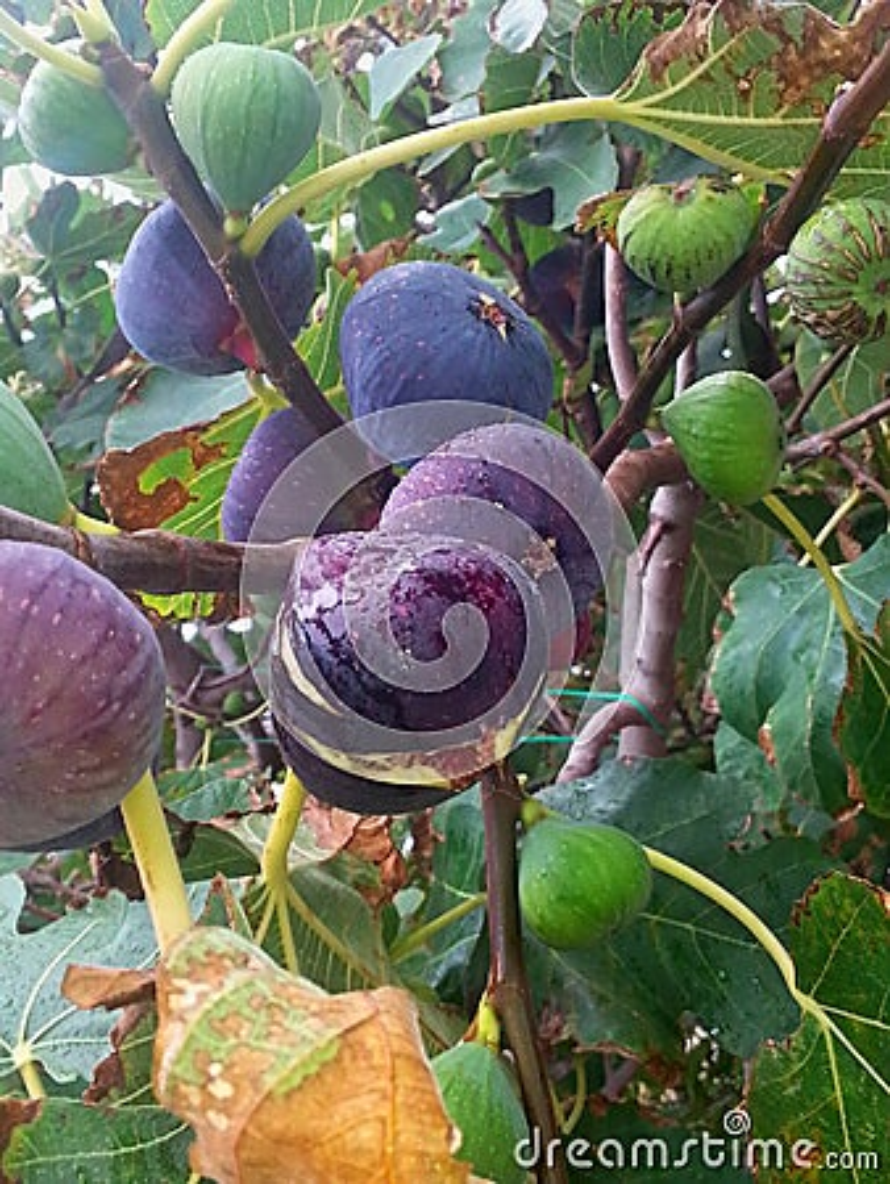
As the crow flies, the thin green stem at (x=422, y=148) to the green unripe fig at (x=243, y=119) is 0.044 m.
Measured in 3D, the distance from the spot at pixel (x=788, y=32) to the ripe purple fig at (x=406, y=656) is 0.183 m.
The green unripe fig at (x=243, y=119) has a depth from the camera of 0.450 m.
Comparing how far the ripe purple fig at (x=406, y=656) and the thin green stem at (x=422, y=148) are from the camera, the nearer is the ripe purple fig.
